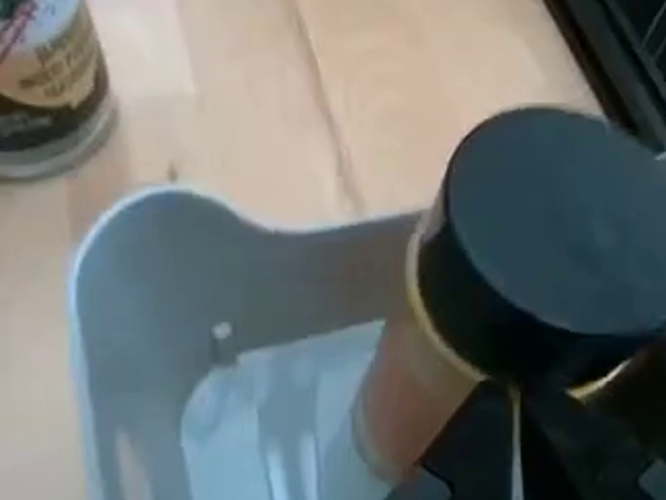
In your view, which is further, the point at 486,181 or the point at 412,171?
the point at 412,171

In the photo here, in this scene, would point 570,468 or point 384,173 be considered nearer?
point 570,468

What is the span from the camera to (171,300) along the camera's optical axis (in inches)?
6.41

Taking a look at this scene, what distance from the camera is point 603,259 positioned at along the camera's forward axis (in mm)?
95

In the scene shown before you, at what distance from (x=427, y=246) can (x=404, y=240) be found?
0.253 ft

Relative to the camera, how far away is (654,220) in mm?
101

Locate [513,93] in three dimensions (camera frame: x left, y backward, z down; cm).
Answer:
(-7.6, -27.5, -6.6)

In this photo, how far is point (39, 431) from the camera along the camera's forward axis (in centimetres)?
19.2

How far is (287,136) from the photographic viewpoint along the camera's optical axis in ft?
0.830

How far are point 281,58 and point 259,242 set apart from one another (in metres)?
0.133

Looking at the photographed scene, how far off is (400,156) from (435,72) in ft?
0.159

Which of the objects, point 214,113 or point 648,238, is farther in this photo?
point 214,113

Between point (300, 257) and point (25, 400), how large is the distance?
9.0 centimetres

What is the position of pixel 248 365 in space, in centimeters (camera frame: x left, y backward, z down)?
(2.4, -20.2, 3.5)

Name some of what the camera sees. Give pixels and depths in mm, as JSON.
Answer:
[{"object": "grey bin", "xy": [162, 312], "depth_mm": 161}, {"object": "black-capped jar", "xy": [562, 248], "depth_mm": 95}]

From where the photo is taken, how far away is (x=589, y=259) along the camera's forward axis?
0.310ft

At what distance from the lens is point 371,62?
27.7 cm

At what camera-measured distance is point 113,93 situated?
25.7 cm
